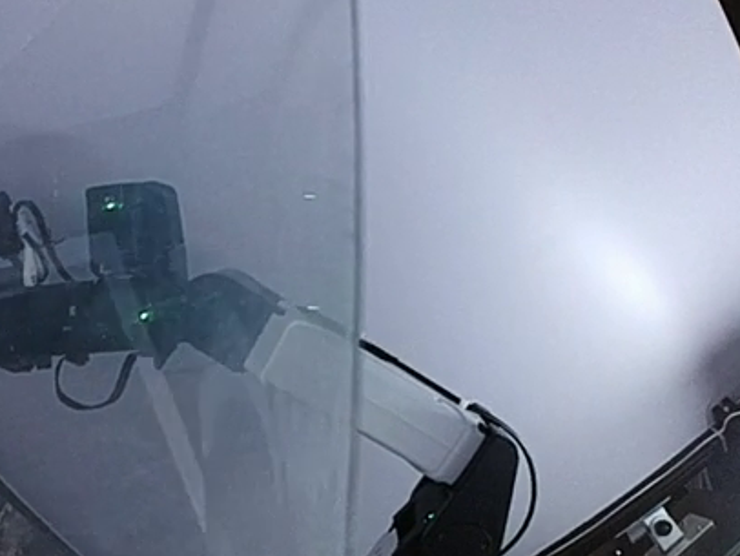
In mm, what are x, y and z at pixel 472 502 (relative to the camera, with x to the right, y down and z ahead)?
(77, 159, 427)

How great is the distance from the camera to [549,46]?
58.4cm

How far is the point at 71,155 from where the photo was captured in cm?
50.3

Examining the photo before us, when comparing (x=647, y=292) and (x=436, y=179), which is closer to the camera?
(x=436, y=179)

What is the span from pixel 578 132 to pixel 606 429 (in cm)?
36.3

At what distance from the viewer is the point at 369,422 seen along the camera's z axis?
1.444 feet

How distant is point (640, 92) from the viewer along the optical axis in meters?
0.614

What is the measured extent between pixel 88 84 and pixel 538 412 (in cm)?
59.1

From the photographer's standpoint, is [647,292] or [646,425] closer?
[647,292]

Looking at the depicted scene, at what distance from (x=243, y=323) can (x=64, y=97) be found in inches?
11.40

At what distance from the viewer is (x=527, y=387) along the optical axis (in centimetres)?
68.7

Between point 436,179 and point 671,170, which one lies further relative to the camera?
point 671,170

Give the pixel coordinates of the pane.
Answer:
(186, 143)

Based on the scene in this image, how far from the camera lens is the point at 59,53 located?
50.5 centimetres

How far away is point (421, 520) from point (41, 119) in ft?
1.578

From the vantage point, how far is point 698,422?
0.767 metres

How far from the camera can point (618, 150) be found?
628 millimetres

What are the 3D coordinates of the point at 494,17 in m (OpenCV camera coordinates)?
(0.125, -0.252, 0.567)
